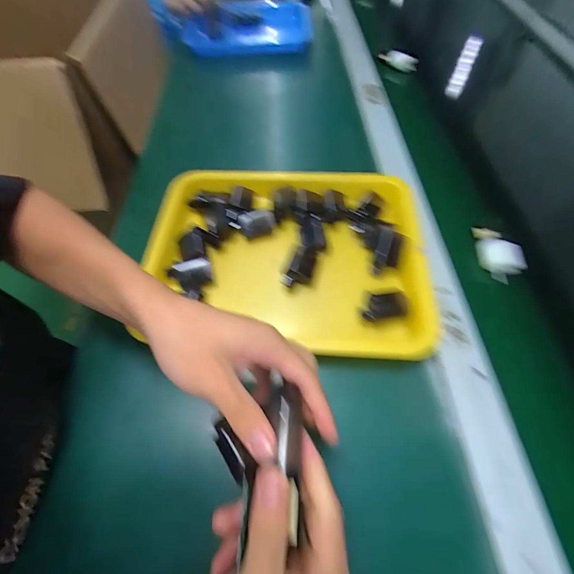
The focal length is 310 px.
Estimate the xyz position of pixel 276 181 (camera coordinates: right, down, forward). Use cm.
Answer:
(-1.5, -15.0, 43.6)

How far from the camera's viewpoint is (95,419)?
14.01 inches

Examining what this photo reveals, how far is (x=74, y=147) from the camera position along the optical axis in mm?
570

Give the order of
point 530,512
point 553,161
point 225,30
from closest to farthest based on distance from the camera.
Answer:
point 530,512 < point 225,30 < point 553,161

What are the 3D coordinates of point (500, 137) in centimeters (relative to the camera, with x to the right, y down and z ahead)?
(94.0, -66.0, 135.2)

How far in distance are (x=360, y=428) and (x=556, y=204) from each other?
5.309 ft

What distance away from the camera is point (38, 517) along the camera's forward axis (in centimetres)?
31.4

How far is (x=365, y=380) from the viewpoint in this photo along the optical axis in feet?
1.106

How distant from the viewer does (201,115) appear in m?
0.881

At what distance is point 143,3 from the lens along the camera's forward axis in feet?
2.209

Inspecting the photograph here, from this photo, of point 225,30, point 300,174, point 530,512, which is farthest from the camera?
point 225,30

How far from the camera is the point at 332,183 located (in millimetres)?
436

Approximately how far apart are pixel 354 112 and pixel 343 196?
482mm

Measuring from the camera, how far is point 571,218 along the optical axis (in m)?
1.318

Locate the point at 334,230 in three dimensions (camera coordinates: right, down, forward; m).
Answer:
(0.066, -0.078, 0.419)

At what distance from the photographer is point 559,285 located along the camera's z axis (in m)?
1.376

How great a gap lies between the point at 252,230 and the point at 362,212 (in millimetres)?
150

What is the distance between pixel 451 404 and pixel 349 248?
211 mm

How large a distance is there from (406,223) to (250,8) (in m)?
0.776

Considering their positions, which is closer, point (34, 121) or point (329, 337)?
point (329, 337)

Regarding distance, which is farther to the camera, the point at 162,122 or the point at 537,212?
the point at 537,212

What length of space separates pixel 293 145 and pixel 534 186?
1171mm

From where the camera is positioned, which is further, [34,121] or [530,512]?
[34,121]
